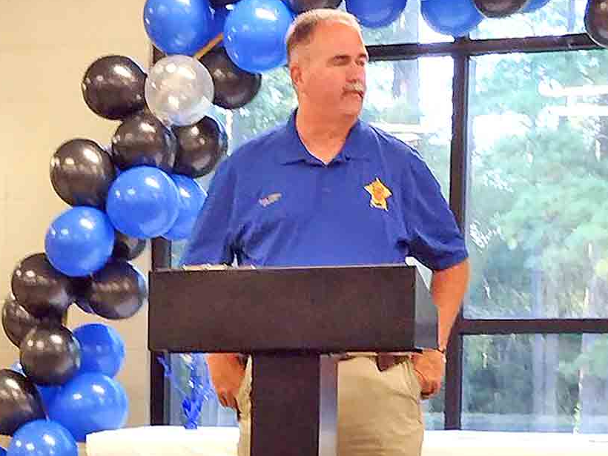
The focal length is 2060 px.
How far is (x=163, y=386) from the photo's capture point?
758cm

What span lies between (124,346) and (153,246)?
1.64 feet

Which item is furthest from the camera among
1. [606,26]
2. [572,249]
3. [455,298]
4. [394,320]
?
[572,249]

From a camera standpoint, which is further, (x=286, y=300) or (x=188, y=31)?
(x=188, y=31)

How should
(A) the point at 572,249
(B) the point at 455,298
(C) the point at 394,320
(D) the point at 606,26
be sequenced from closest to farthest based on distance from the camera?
(C) the point at 394,320, (B) the point at 455,298, (D) the point at 606,26, (A) the point at 572,249

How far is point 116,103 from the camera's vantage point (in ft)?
20.3

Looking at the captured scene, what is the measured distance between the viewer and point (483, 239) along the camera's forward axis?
283 inches

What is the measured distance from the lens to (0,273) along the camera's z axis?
7732mm

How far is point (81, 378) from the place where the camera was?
6223 mm

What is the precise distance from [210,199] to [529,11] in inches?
103

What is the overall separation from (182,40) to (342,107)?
9.72ft

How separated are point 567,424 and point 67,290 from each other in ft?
6.11

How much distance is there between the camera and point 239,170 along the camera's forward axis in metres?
3.36

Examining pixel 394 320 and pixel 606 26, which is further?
pixel 606 26

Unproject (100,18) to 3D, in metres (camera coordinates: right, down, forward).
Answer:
(-0.76, -0.78, 7.68)

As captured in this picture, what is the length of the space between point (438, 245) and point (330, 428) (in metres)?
1.48

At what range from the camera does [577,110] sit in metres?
7.12

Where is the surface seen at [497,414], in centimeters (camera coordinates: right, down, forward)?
(67, 65, 711)

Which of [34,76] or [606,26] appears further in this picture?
[34,76]

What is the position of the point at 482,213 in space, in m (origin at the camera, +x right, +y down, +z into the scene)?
(0.63, -0.05, 7.21)

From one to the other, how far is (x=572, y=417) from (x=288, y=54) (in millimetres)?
3852

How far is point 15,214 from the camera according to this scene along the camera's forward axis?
7.75m

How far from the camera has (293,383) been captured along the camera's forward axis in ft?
6.13
